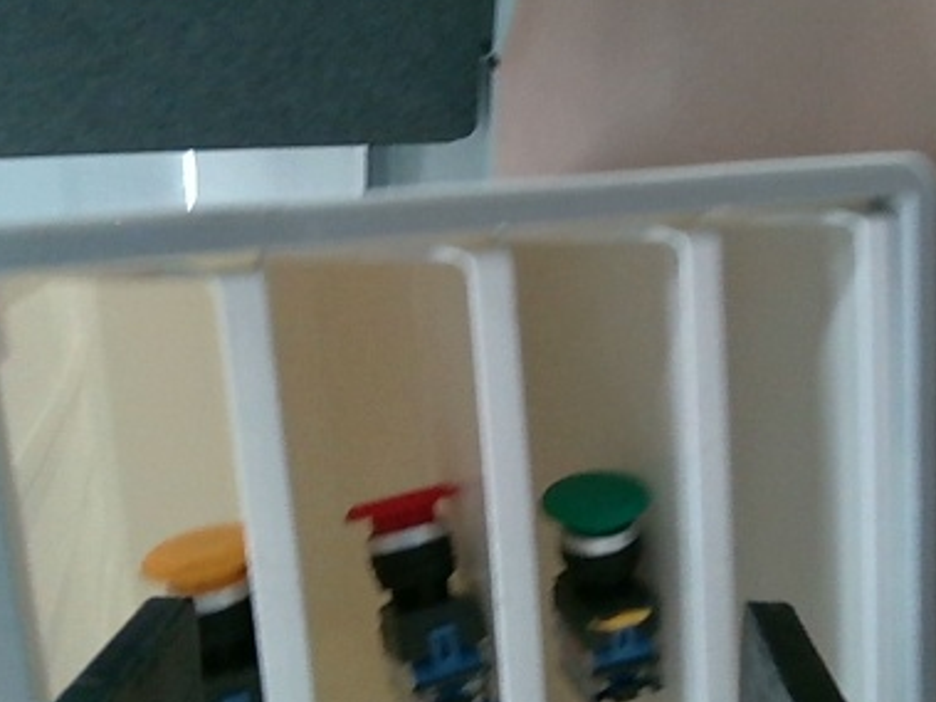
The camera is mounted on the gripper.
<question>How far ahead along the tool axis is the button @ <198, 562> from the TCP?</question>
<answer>12.7 centimeters or so.</answer>
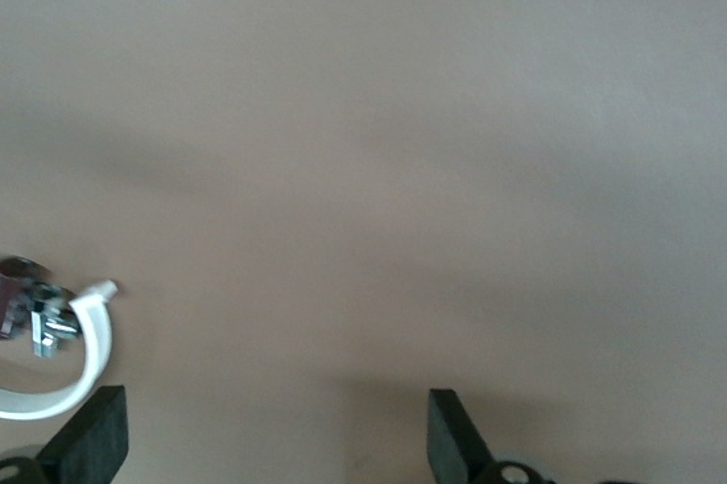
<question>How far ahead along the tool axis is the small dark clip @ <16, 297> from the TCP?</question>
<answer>22.2 centimeters or so.</answer>
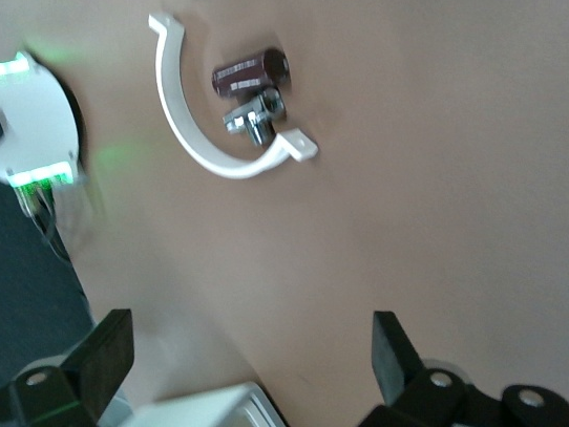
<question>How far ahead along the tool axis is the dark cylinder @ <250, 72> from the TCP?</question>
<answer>16.4 centimeters or so.</answer>
